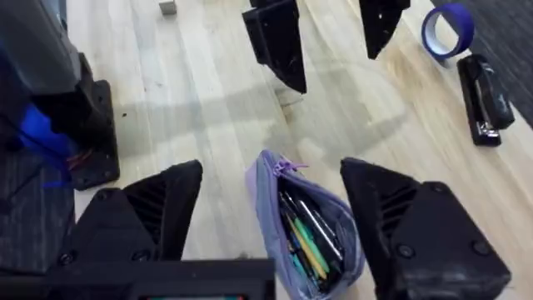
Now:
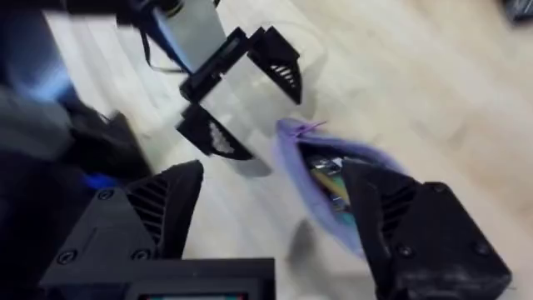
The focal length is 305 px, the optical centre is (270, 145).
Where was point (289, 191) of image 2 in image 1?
[247, 217]
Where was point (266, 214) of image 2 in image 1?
[217, 232]
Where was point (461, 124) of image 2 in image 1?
hidden
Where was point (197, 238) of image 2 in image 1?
hidden
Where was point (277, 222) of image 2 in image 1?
[226, 243]
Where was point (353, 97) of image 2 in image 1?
[332, 155]
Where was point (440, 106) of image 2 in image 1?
hidden
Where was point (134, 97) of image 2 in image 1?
[127, 74]
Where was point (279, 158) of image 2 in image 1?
[248, 184]
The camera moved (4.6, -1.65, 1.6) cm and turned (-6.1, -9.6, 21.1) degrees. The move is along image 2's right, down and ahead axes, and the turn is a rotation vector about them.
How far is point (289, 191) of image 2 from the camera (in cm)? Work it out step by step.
Match in image 1: (247, 217)
Lens distortion: small
With the camera's turn undone = (247, 217) rotated by (6.1, 9.6, -21.1) degrees = (318, 179)
Disparity in x = 318 - 289 = 29 px
Pixels from centre = 318 - 270 = 48 px
Depth = (focal length · move right - pixels from centre · move ahead) / disparity = (305 · 4.6 - 48 · 1.6) / 29 = (1403 - 76.8) / 29 = 1326.2 / 29 = 45.7 cm
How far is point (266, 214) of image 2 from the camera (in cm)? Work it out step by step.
Match in image 1: (217, 232)
Lens distortion: small
With the camera's turn undone = (217, 232) rotated by (6.1, 9.6, -21.1) degrees = (296, 202)
Disparity in x = 296 - 266 = 30 px
Pixels from centre = 296 - 270 = 26 px
Depth = (focal length · move right - pixels from centre · move ahead) / disparity = (305 · 4.6 - 26 · 1.6) / 30 = (1403 - 41.6) / 30 = 1361.4 / 30 = 45.4 cm
